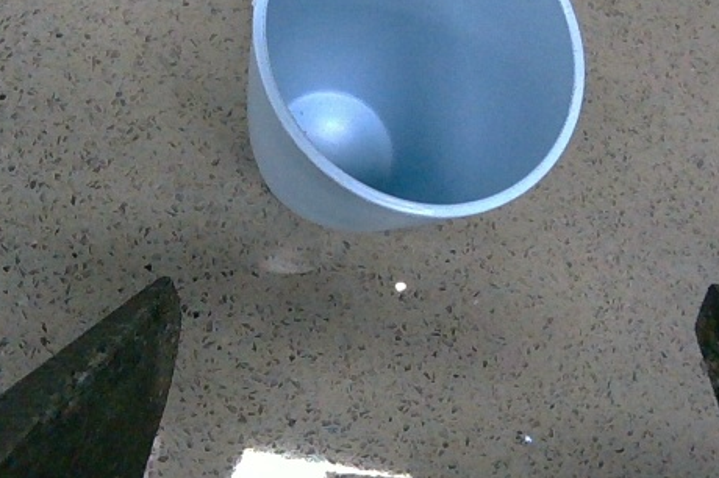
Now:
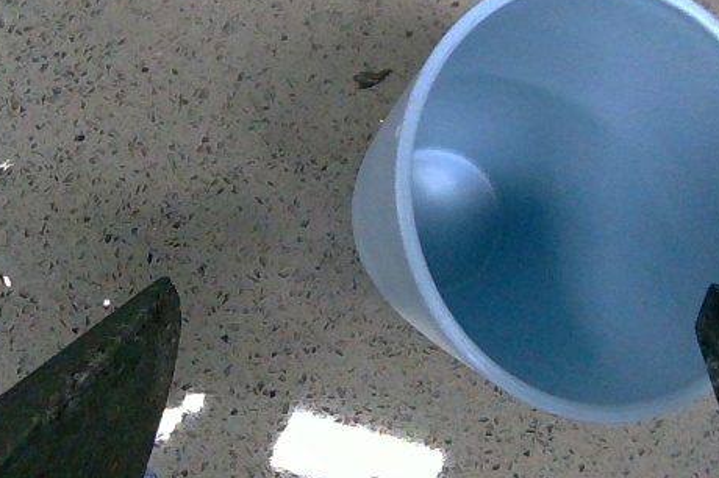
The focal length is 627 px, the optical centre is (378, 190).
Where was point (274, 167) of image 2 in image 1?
[184, 115]
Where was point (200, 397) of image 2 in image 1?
hidden
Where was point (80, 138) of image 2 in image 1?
[2, 97]
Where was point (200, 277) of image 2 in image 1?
[122, 213]
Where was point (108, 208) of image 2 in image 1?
[32, 157]
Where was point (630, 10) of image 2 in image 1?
out of view
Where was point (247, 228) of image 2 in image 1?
[163, 168]
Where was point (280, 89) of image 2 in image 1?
[185, 48]
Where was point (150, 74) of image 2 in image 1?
[64, 39]
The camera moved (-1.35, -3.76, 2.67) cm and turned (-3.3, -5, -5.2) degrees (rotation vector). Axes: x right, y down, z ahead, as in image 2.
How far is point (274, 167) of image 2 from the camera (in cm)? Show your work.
In image 1: (184, 115)
Lens distortion: small
Without the rotation = (184, 115) rotated by (3.3, 5, 5.2) degrees = (250, 66)
Disparity in y = 66 - 167 = -101 px
Pixels from centre = 66 - 190 = -124 px
Depth = (focal length * move down - pixels from centre * move ahead) / disparity = (627 * (-3.76) - (-124) * 2.67) / (-101) = (-2357.52 - (-331.08)) / (-101) = -2026.44 / (-101) = 20.1 cm
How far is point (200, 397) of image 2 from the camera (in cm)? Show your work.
In image 1: hidden, so can't triangulate
Estimated depth: about 18.4 cm
